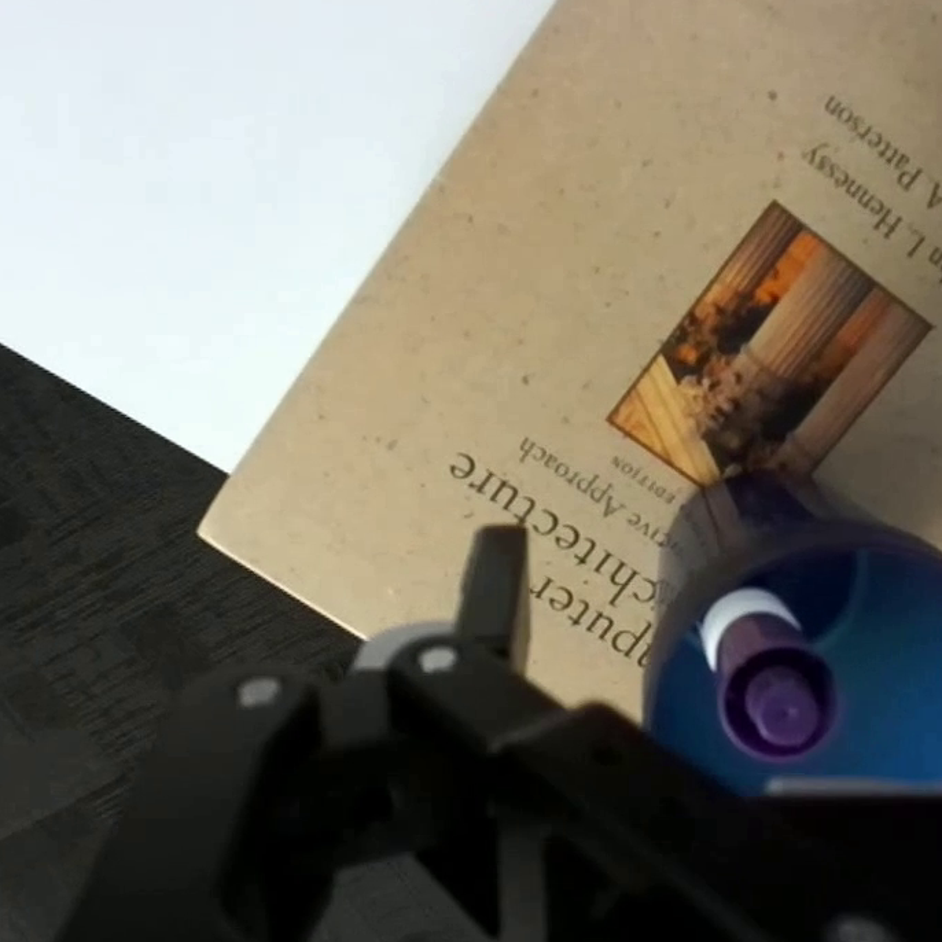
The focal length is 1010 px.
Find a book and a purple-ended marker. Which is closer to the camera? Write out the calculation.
Book: at (865, 227), depth ≈ 24.7 cm
Purple-ended marker: at (775, 677), depth ≈ 14.7 cm
Compare the depths: 14.7 < 24.7
Answer: purple-ended marker
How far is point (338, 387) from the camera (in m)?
0.25
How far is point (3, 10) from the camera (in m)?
0.31
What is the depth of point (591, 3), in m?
0.23
